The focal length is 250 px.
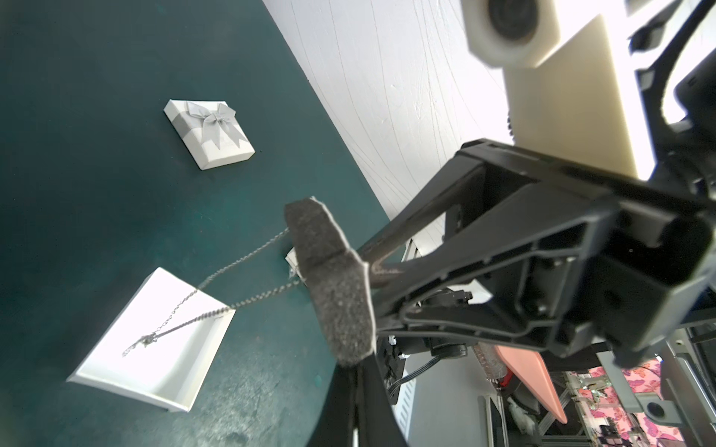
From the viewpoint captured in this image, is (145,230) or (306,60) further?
(306,60)

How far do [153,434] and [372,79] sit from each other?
0.66 m

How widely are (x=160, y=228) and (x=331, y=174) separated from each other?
324mm

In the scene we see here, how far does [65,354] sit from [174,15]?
0.40 meters

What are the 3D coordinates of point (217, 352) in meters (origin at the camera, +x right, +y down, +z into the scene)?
(-0.126, 0.119, 0.232)

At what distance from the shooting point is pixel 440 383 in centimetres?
52.3

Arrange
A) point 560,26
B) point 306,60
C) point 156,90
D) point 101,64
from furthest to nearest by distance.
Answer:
point 306,60
point 156,90
point 101,64
point 560,26

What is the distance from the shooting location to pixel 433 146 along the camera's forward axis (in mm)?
611

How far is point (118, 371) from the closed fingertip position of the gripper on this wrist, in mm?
178

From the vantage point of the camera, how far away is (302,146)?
47.6 cm

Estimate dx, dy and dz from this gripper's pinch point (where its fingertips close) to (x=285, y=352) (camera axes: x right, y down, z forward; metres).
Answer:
(-0.078, 0.094, 0.188)

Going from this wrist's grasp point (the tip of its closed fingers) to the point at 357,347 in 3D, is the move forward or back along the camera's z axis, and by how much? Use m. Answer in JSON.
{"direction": "back", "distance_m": 0.021}

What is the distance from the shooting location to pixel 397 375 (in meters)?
0.41

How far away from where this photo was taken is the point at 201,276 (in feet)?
0.81

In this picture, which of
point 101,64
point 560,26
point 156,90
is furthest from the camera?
point 156,90

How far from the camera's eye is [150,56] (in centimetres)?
29.7

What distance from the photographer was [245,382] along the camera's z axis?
23.9cm

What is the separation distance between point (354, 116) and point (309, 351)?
0.53 meters

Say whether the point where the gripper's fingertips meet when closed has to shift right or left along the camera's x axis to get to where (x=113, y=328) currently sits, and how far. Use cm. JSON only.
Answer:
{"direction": "left", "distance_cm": 16.1}

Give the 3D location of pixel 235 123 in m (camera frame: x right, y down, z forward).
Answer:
(-0.158, -0.115, 0.334)

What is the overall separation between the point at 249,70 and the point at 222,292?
36.2 cm

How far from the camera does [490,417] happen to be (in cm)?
63.4

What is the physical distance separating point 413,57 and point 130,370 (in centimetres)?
64.8

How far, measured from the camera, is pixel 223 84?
1.232 ft

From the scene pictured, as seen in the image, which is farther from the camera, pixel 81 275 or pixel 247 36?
pixel 247 36

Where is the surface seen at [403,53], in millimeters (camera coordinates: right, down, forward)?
(111, -343, 565)

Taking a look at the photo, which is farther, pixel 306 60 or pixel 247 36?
pixel 306 60
